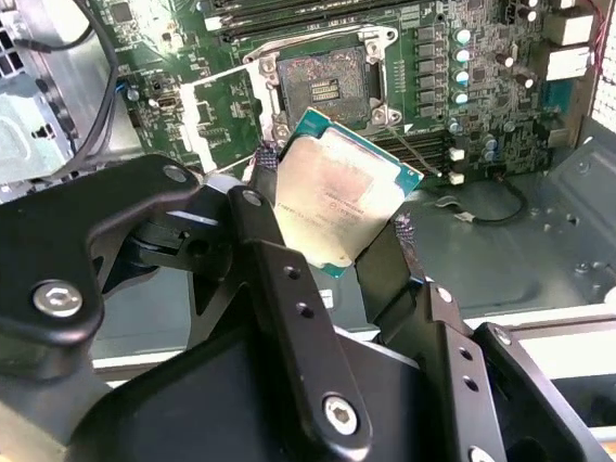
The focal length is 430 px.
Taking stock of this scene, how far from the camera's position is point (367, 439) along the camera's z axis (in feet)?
0.20

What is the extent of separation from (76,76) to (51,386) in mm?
312

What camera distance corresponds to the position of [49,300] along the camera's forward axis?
0.06 m

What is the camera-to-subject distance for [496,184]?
1.099ft

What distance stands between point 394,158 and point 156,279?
224 mm

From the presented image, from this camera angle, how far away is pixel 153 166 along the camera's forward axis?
100mm

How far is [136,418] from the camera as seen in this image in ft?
0.18

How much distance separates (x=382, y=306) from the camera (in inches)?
5.24

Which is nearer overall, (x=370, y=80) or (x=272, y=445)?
(x=272, y=445)

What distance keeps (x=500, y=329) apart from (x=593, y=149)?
0.21 m

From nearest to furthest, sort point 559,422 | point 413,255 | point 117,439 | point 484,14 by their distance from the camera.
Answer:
point 117,439 → point 559,422 → point 413,255 → point 484,14

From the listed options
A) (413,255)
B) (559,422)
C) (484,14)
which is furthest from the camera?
(484,14)

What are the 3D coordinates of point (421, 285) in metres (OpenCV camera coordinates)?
(0.033, 0.016, 0.127)

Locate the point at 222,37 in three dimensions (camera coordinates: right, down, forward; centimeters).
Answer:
(-5.4, -12.3, 27.1)

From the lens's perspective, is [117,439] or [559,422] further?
[559,422]

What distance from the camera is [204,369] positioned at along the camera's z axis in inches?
2.56

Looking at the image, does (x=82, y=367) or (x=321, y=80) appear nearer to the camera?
(x=82, y=367)

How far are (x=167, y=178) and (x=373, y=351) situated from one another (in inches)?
2.36

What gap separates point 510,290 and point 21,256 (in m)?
0.24

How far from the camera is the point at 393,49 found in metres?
0.28

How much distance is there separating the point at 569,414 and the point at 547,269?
0.594 feet

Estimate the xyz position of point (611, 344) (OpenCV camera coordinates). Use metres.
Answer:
(0.158, 0.059, 0.227)

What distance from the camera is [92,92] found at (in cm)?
31.4
